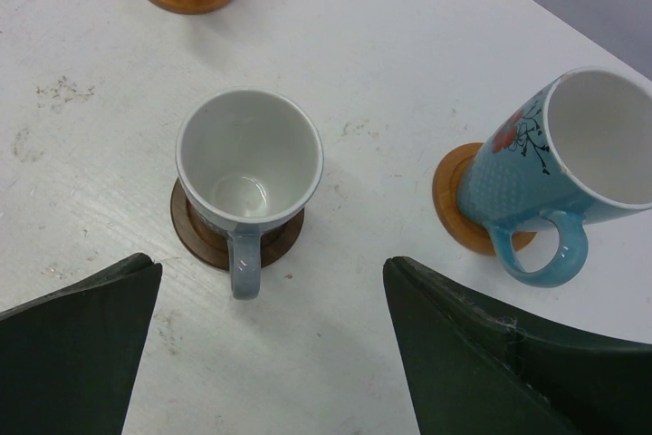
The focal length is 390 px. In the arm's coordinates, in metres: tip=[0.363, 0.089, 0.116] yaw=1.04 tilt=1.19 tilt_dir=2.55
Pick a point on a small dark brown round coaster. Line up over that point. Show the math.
Small dark brown round coaster: at (205, 242)
Spot straight below the gripper: (256, 282)
Error right in the image ≈ -0.027 m
Error up in the image ≈ 0.034 m
Image right, in the arm's axes = (cos(yaw), sin(yaw)) = (cos(1.04), sin(1.04)) = (0.506, 0.862)
Image up, in the arm's axes = (-sin(yaw), cos(yaw)) = (-0.862, 0.506)
Move = error right × image right + error up × image up = -0.027 × (0.506, 0.862) + 0.034 × (-0.862, 0.506) = (-0.043, -0.006) m
Target = tip + move = (0.363, 0.089) + (-0.043, -0.006) = (0.320, 0.083) m
Length of the move = √((-0.043)² + (-0.006)²) = 0.043 m
Lined up before moving (within 0.02 m)? 0.043 ≥ 0.02, so no
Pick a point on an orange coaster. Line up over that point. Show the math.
Orange coaster: at (468, 233)
Spot straight below the gripper: (256, 282)
Error right in the image ≈ 0.163 m
Error up in the image ≈ 0.048 m
Image right, in the arm's axes = (cos(yaw), sin(yaw)) = (cos(1.04), sin(1.04)) = (0.506, 0.862)
Image up, in the arm's axes = (-sin(yaw), cos(yaw)) = (-0.862, 0.506)
Move = error right × image right + error up × image up = 0.163 × (0.506, 0.862) + 0.048 × (-0.862, 0.506) = (0.041, 0.165) m
Target = tip + move = (0.363, 0.089) + (0.041, 0.165) = (0.404, 0.254) m
Length of the move = √(0.041² + 0.165²) = 0.170 m
Lined up before moving (within 0.02 m)? 0.170 ≥ 0.02, so no
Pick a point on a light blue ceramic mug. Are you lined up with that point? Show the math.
Light blue ceramic mug: at (564, 172)
Spot straight below the gripper: (256, 282)
Error right in the image ≈ 0.147 m
Error up in the image ≈ 0.050 m
Image right, in the arm's axes = (cos(yaw), sin(yaw)) = (cos(1.04), sin(1.04)) = (0.506, 0.862)
Image up, in the arm's axes = (-sin(yaw), cos(yaw)) = (-0.862, 0.506)
Move = error right × image right + error up × image up = 0.147 × (0.506, 0.862) + 0.050 × (-0.862, 0.506) = (0.031, 0.152) m
Target = tip + move = (0.363, 0.089) + (0.031, 0.152) = (0.394, 0.241) m
Length of the move = √(0.031² + 0.152²) = 0.155 m
Lined up (within 0.02 m)? 0.155 ≥ 0.02, so no
